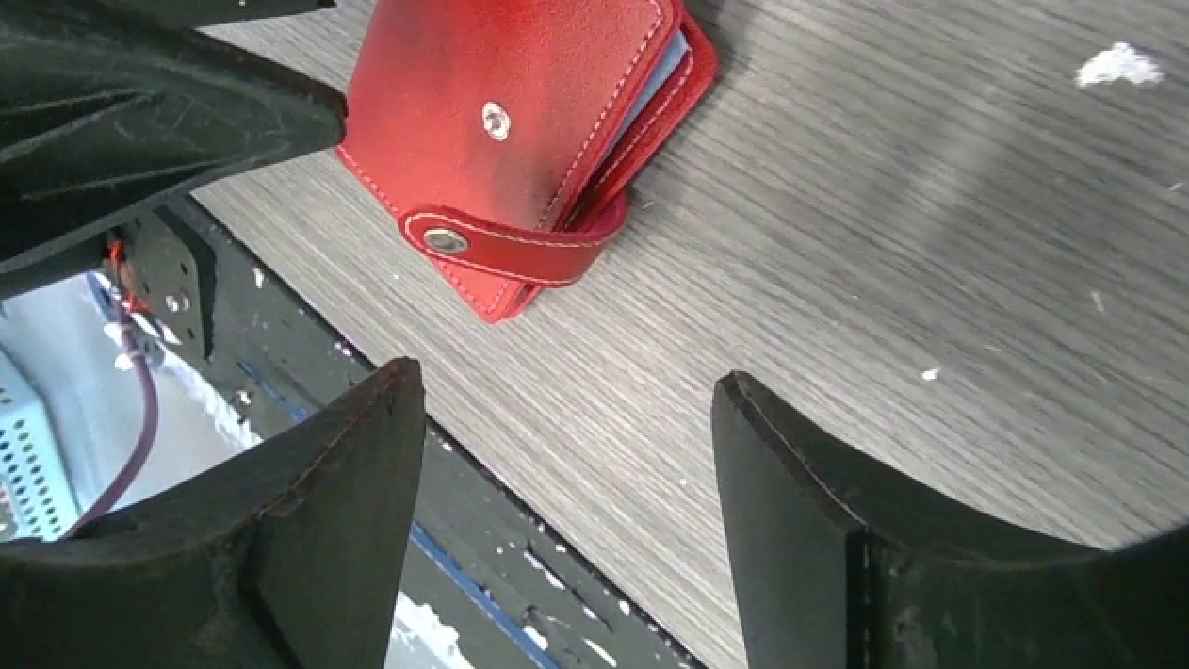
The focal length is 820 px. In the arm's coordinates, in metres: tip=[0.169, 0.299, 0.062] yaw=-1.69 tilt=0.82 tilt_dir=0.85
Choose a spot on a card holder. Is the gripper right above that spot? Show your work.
Card holder: pixel (536, 63)
Where the gripper would land: (717, 292)
Gap right in the picture ≈ -0.036 m
Gap up in the picture ≈ 0.049 m
Picture right, in the arm's axes = (cos(yaw), sin(yaw)) = (cos(-1.69), sin(-1.69)) = (-0.119, -0.993)
Picture up, in the arm's axes = (-sin(yaw), cos(yaw)) = (0.993, -0.119)
Move = gap right × picture right + gap up × picture up = -0.036 × (-0.119, -0.993) + 0.049 × (0.993, -0.119) = (0.053, 0.030) m
Target = tip + move = (0.169, 0.299) + (0.053, 0.030) = (0.222, 0.329) m
Length of the move = √(0.053² + 0.030²) = 0.061 m
Lined up (within 0.02 m)? 0.061 ≥ 0.02, so no
